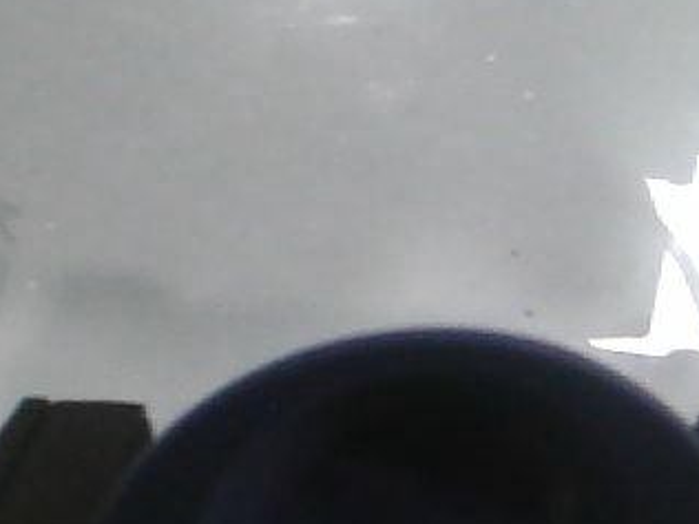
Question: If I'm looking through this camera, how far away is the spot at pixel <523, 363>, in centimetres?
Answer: 9.3

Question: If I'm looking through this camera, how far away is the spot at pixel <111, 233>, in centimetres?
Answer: 14.3

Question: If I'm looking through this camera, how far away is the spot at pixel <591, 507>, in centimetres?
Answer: 9.6

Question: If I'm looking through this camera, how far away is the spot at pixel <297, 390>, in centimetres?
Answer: 9.4

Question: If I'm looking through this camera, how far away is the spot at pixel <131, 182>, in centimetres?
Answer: 14.0

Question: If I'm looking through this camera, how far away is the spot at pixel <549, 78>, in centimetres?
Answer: 13.6

